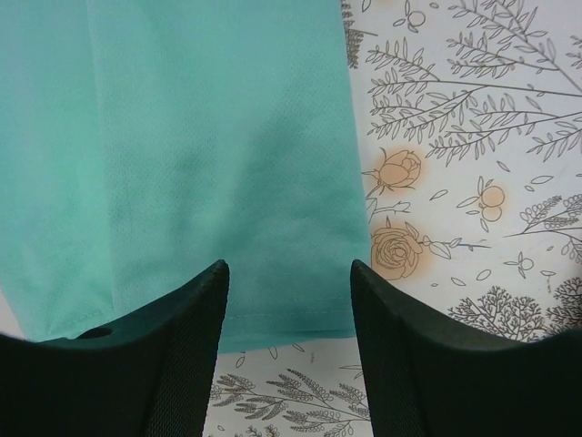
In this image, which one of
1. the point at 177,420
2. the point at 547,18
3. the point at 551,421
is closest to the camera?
the point at 551,421

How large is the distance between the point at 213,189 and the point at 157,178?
2.5 cm

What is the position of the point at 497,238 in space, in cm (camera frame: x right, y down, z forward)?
(9.6, 0.8, 16.6)

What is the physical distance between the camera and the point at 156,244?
16.7 centimetres

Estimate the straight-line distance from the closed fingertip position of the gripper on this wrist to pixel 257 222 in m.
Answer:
0.029

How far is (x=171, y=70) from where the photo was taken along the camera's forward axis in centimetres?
15.5

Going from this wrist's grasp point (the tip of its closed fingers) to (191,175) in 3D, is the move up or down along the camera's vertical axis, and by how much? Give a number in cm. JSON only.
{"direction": "up", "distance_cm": 4.0}

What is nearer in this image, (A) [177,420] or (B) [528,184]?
(A) [177,420]

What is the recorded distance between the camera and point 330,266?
6.61 inches

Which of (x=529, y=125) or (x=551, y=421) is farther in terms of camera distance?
(x=529, y=125)

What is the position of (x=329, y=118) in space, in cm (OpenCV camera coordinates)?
(1.7, -4.5, 15.5)

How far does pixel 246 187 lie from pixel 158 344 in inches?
3.83

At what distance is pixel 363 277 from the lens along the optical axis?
4.86 inches

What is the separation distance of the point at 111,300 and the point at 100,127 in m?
0.083

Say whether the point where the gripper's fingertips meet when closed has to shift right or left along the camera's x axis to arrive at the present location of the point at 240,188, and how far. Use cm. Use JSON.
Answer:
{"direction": "left", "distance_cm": 2.2}

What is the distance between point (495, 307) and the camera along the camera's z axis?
172 mm

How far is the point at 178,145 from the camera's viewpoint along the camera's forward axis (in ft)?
0.520

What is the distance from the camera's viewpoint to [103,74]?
0.159m

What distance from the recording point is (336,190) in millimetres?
161

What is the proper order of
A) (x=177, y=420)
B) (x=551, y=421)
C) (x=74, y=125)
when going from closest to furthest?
(x=551, y=421) → (x=177, y=420) → (x=74, y=125)

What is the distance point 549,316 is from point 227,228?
16.0 centimetres

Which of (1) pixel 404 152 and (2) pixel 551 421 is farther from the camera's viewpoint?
(1) pixel 404 152

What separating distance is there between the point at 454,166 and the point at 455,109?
0.025m

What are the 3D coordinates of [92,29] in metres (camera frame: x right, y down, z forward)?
(-0.090, -0.087, 0.159)

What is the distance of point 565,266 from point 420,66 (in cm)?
11.4

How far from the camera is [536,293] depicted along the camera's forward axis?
16.9cm

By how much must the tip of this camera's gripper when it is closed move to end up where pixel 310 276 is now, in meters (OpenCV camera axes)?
(0.010, 0.006, 0.020)
